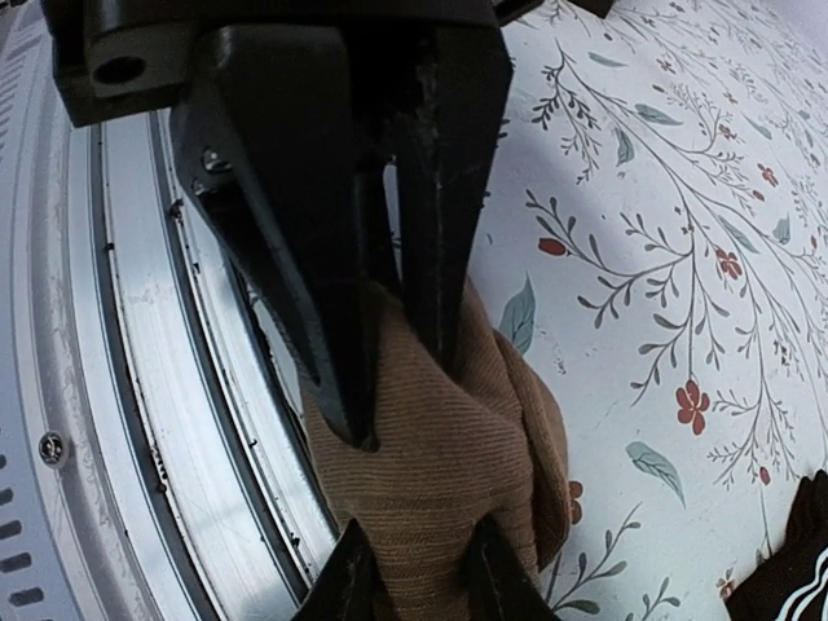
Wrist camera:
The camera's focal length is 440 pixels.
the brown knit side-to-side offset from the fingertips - right: 1.0cm
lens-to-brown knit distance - 8.3cm
